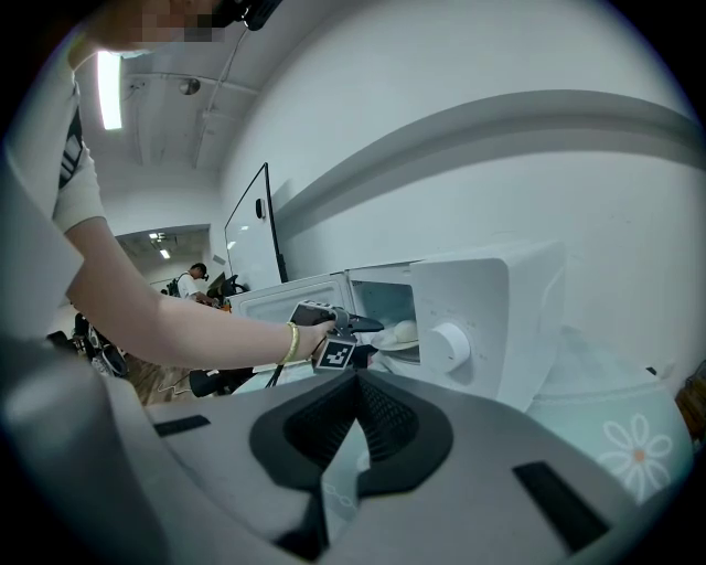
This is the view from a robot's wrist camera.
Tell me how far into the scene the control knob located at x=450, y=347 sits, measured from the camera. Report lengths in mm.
117 mm.
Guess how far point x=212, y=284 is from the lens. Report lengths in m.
2.799 m.
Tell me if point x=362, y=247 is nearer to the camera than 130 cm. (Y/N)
Y.
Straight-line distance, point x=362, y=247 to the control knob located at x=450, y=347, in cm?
81.2 cm.
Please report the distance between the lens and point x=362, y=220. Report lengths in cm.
85.4 cm.
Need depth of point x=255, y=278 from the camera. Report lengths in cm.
116.9 cm.
